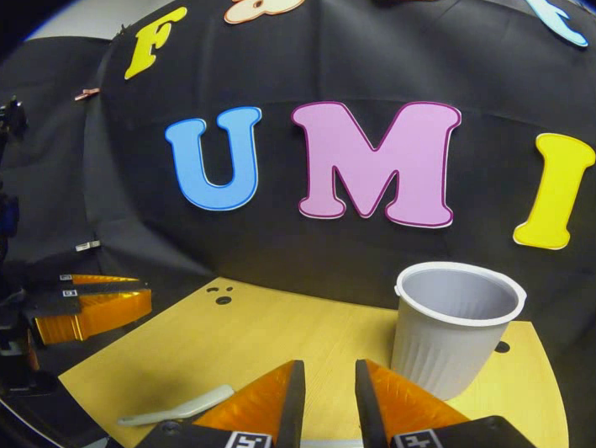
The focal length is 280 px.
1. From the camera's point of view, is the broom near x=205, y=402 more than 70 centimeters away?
Nope
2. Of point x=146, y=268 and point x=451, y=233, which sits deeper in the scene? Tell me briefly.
The more distant is point x=146, y=268.
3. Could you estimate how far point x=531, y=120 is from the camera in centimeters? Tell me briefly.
It's roughly 35.1 centimeters from the lens.
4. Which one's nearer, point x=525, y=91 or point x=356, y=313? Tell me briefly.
Point x=525, y=91 is the nearer one.
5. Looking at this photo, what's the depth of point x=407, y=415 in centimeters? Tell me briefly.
Estimated at 8.0 centimeters.
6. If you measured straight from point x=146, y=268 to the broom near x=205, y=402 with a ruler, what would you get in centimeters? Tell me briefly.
Somewhere around 70.1 centimeters.
